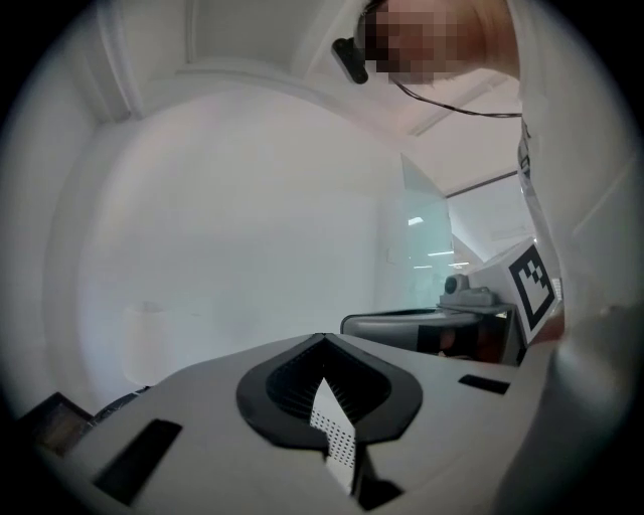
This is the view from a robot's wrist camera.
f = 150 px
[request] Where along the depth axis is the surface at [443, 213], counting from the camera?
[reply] Maybe 128.4 cm.
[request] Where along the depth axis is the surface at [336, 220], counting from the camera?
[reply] Maybe 82.8 cm.
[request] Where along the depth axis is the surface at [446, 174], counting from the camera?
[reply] Maybe 138.6 cm.
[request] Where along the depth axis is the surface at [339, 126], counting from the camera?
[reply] Maybe 93.2 cm.
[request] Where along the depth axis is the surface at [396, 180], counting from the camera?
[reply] Maybe 107.1 cm.
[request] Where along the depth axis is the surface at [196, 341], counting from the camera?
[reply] Maybe 48.5 cm.
